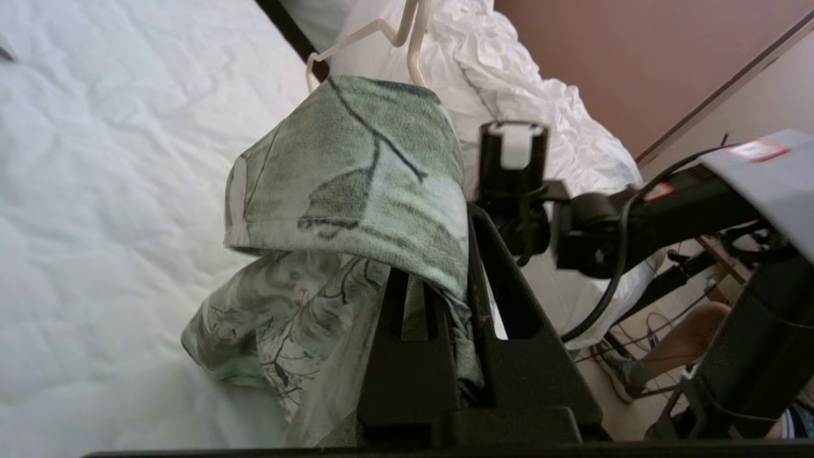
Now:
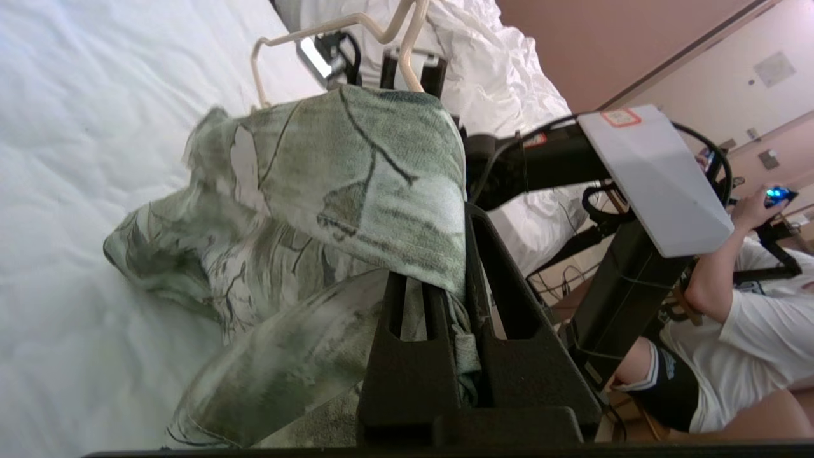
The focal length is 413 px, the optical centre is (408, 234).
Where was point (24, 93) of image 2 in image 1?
[127, 195]
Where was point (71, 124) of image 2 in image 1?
[164, 218]
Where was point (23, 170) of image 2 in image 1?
[125, 263]
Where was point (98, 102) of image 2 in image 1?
[185, 195]
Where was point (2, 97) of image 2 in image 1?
[111, 200]
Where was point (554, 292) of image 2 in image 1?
[640, 344]
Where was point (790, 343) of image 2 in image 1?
out of view
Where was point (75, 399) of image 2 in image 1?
out of view
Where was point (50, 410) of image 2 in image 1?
out of view
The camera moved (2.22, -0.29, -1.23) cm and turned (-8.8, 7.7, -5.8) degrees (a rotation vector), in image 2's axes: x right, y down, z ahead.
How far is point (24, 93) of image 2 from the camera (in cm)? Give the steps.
In image 1: (127, 195)
Lens distortion: small
Without the rotation = (127, 195) rotated by (8.8, -7.7, 5.8) degrees = (35, 85)
Shift in x = 35 - 24 = 11 px
Pixels from centre = 35 - 408 = -373 px
Depth = (focal length × move right - pixels from centre × move ahead) / shift = (413 × 2.22 - (-373) × (-1.23)) / 11 = (916.86 - 458.79) / 11 = 458.07 / 11 = 41.6 cm
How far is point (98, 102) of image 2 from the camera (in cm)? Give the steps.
In image 1: (185, 195)
Lens distortion: small
Without the rotation = (185, 195) rotated by (8.8, -7.7, 5.8) degrees = (107, 94)
Shift in x = 107 - 98 = 9 px, too small to triangulate
Estimated depth ≈ 46.6 cm
